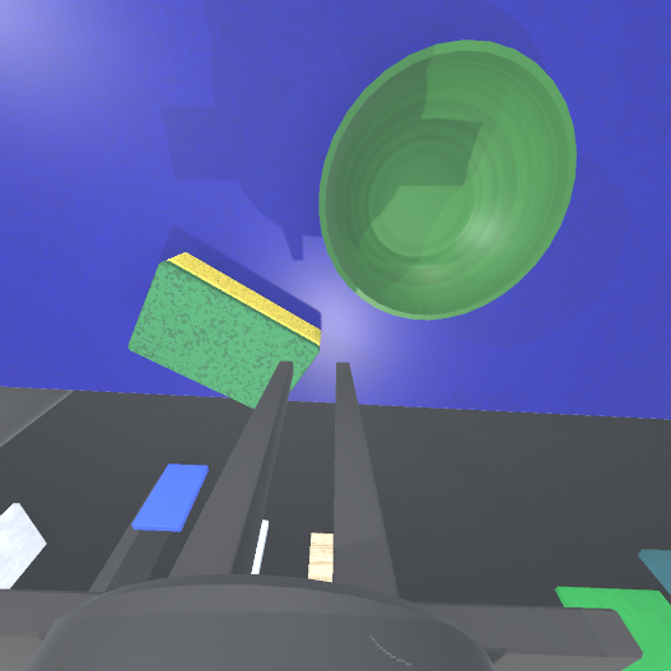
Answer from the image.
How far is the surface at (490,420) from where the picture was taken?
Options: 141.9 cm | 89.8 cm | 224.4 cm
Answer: 141.9 cm
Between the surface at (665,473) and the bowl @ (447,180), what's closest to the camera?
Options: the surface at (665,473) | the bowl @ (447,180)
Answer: the bowl @ (447,180)
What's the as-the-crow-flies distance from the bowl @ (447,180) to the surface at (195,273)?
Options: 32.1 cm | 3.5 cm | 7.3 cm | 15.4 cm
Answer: 15.4 cm
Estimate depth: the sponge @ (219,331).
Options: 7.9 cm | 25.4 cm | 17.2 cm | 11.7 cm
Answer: 17.2 cm
